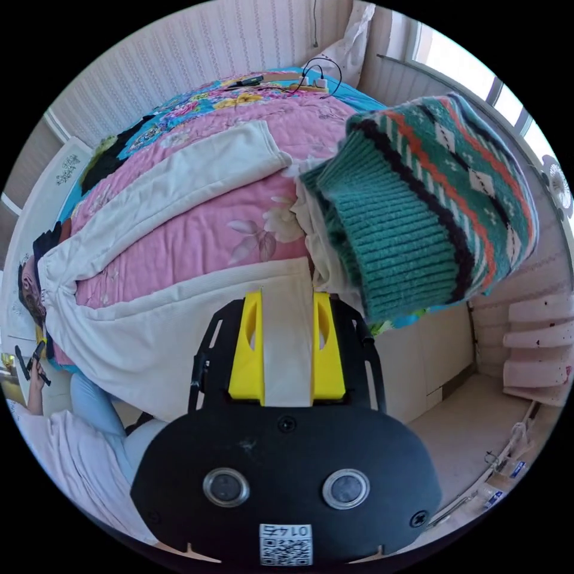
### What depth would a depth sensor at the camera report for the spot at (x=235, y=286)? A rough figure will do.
I'd say 22cm.

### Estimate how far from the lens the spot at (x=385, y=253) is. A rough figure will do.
11cm.

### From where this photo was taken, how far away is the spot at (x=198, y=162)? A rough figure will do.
Roughly 26cm.

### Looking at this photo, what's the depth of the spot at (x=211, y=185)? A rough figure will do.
That's 24cm.

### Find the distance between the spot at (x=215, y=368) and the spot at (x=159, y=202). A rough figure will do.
Around 35cm, point to point.

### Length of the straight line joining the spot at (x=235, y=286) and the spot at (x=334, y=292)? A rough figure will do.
Approximately 13cm.

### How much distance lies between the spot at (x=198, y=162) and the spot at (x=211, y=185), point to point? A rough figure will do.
Roughly 11cm.

